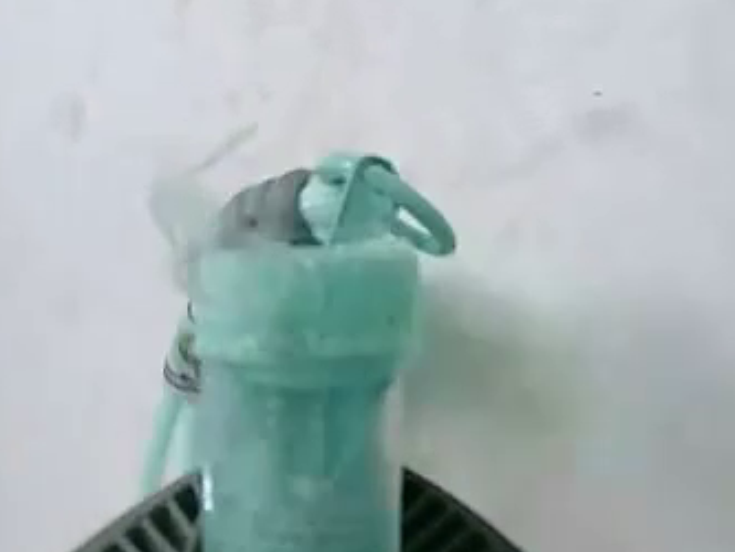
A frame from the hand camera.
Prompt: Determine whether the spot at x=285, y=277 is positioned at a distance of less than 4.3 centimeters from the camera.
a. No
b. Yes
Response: a. No

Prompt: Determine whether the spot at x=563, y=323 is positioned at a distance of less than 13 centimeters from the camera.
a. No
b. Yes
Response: a. No

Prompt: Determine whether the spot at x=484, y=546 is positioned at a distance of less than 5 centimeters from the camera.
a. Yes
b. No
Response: b. No

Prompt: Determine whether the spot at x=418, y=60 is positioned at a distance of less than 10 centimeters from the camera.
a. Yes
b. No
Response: b. No

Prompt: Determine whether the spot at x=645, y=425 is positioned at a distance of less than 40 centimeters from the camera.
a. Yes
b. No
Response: a. Yes

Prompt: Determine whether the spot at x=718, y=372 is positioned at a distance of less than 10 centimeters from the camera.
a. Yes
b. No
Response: b. No

